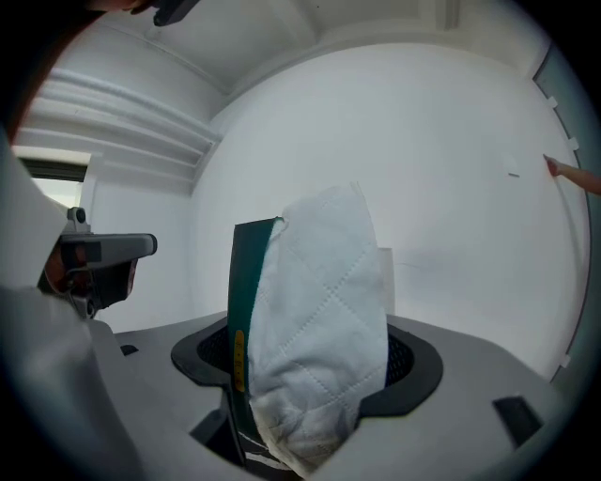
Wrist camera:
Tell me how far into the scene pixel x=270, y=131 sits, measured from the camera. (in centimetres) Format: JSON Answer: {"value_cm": 74.5}
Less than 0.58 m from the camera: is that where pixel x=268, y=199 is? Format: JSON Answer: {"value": false}
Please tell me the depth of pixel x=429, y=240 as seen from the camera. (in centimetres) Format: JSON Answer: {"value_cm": 41.5}
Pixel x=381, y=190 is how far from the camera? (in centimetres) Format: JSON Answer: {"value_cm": 49.7}
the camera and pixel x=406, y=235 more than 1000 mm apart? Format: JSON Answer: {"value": false}
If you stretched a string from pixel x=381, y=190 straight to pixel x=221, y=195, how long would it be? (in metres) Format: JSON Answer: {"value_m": 1.002}
